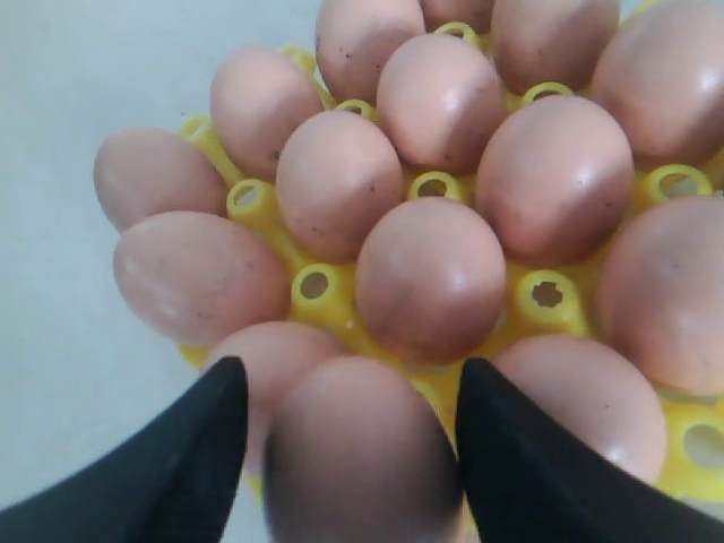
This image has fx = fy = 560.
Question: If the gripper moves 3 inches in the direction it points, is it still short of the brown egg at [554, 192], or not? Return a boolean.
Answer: false

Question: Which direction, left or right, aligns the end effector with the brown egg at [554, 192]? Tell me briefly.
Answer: right

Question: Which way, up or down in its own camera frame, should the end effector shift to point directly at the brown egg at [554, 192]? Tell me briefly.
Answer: Go up to aim at the brown egg at [554, 192].

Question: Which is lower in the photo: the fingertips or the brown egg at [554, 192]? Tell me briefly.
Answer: In the photo, the fingertips appear lower than the brown egg at [554, 192].

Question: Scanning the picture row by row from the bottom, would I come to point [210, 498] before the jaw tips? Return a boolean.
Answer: True.

